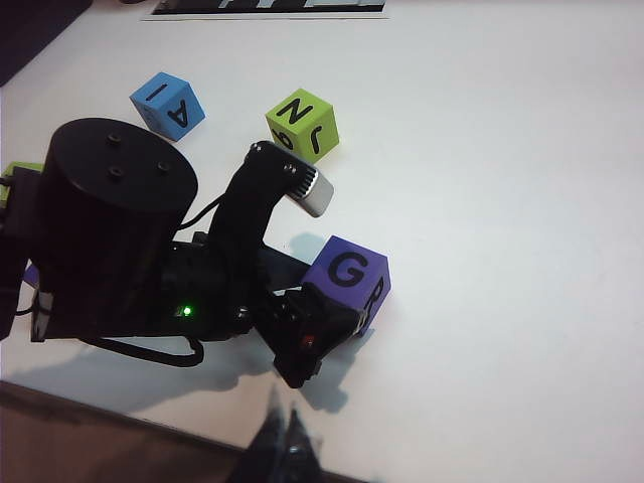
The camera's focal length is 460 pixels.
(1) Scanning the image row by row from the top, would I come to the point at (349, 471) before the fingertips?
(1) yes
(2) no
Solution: 2
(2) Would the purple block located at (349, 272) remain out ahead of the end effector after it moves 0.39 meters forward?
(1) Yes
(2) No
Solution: 2
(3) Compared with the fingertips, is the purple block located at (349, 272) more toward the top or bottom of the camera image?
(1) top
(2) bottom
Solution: 1
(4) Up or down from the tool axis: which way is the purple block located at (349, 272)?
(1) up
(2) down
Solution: 2
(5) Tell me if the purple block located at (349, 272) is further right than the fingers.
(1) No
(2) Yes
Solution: 2
